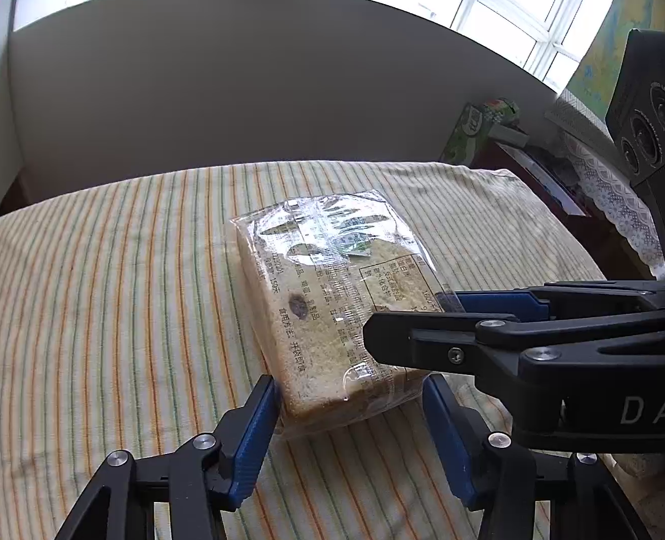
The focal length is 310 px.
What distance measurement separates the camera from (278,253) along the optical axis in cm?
14.2

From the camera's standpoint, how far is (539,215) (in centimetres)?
30.7

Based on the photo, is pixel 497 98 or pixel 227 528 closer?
pixel 227 528

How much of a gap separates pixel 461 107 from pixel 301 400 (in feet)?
2.94

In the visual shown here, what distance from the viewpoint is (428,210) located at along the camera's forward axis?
258 millimetres

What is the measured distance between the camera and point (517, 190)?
336 millimetres

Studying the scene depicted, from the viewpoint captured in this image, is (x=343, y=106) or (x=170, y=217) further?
(x=343, y=106)

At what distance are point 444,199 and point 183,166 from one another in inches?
22.70

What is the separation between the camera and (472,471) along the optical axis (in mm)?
59

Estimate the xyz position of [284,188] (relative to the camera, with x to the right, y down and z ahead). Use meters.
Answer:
(-0.037, -0.062, 0.231)

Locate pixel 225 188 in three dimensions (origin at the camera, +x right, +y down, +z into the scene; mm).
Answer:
(-80, -62, 218)

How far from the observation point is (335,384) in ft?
0.34

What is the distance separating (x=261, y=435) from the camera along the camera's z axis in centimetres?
8.5

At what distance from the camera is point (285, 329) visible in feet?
0.39

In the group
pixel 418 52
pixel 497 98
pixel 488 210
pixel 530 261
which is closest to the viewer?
pixel 530 261

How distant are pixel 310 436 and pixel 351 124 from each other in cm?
72.0

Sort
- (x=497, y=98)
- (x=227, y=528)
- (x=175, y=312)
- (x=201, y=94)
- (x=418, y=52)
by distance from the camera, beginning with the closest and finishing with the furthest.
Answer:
(x=227, y=528), (x=175, y=312), (x=201, y=94), (x=418, y=52), (x=497, y=98)

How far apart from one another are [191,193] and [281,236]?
0.345 ft

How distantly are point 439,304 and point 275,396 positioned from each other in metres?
0.08

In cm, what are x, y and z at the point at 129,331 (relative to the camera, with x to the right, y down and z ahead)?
(-10.3, 2.8, 13.2)

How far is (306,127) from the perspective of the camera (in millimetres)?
665

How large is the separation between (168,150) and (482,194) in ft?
1.98

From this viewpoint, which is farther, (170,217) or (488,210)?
(488,210)
